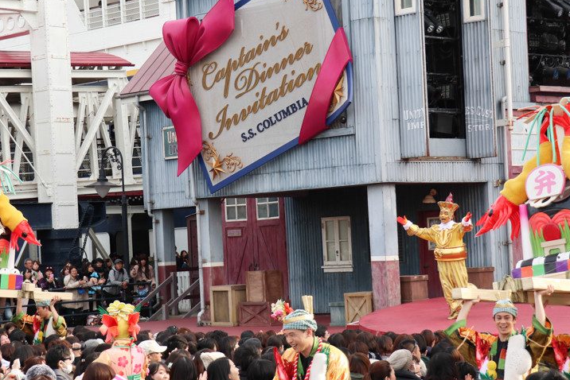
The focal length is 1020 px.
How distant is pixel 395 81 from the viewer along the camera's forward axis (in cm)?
1951

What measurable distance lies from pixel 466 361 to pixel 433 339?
85.3 inches

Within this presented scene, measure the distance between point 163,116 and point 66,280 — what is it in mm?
5092

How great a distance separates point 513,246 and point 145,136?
11398mm

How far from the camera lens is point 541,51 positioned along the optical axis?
22.2m

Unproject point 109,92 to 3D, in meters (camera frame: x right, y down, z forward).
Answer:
(-5.10, -2.83, 29.70)

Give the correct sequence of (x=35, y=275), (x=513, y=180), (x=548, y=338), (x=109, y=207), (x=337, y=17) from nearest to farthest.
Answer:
(x=548, y=338) → (x=513, y=180) → (x=337, y=17) → (x=35, y=275) → (x=109, y=207)

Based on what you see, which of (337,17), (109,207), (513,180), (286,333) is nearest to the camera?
(286,333)

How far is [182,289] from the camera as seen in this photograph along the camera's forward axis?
27840 mm

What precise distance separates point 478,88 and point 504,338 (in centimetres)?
1151

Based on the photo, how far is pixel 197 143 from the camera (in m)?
21.8

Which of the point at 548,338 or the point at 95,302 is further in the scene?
the point at 95,302

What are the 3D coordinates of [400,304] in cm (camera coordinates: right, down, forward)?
(220, 218, 1953)

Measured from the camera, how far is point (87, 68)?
2991cm

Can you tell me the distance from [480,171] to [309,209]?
453 centimetres

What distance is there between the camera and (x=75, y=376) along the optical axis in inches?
357

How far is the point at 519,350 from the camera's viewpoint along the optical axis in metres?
8.47

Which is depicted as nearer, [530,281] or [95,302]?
[530,281]

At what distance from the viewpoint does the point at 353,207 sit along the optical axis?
73.6 feet

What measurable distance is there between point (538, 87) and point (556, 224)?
8616mm

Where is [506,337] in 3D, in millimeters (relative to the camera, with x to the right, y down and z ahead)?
(1963, 1308, 9073)

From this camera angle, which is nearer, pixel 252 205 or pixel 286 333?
pixel 286 333

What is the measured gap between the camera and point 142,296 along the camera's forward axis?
26.2 metres
